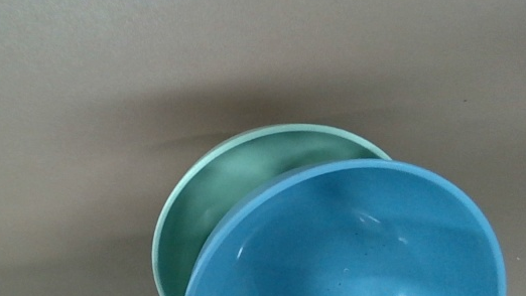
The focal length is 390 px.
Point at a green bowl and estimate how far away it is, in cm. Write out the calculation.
Pixel: (259, 154)
Endpoints: (152, 253), (338, 129)
Span in the image = sqrt((338 - 152)^2 + (253 - 129)^2) = 224 px
Real span ≈ 10.2 cm
Distance = focal length * real span / span in the image = 390 * 10.2 / 224 = 17.8 cm
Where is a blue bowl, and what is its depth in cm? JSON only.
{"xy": [358, 268], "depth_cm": 17.5}
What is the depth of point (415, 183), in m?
0.14
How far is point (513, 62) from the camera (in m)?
0.22
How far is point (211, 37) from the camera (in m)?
0.21
